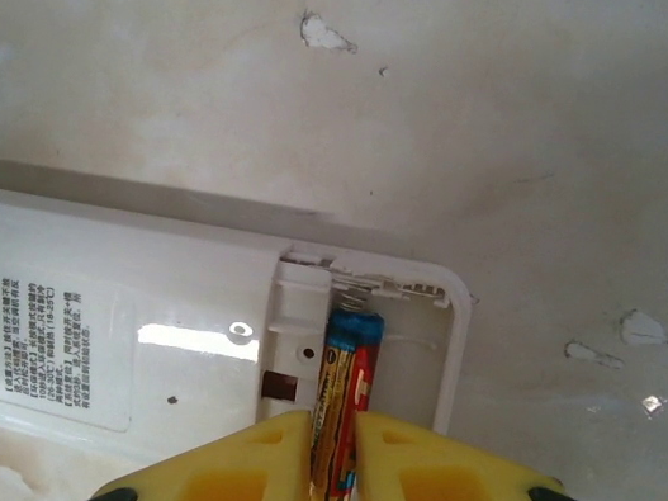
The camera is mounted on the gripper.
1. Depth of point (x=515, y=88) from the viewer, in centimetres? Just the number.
8.9
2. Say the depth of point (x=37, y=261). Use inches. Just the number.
3.9
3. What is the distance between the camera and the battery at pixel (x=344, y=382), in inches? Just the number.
3.6
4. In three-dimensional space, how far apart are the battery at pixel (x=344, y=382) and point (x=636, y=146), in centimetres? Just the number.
6.7
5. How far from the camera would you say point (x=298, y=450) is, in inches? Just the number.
2.9
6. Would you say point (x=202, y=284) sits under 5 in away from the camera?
Yes
